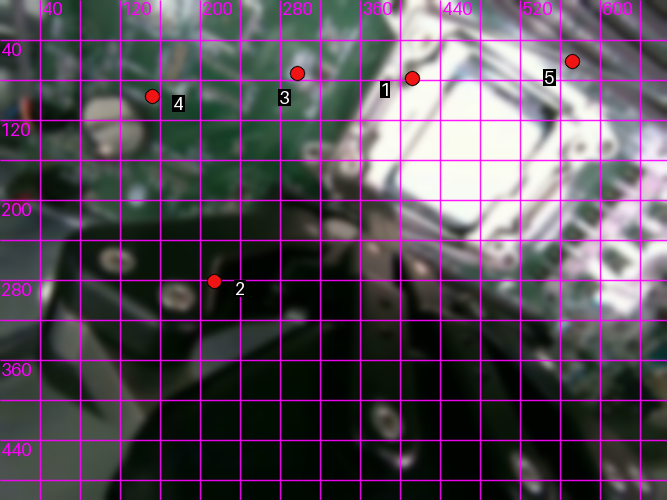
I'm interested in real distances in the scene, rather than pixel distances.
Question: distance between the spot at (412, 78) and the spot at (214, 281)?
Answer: 3.8 inches

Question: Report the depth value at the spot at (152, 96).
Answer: 5.6 inches

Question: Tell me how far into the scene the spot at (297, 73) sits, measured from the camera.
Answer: 5.5 inches

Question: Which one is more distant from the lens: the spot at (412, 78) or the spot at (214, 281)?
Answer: the spot at (412, 78)

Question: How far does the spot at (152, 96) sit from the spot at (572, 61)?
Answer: 5.7 inches

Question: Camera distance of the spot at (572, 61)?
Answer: 5.4 inches

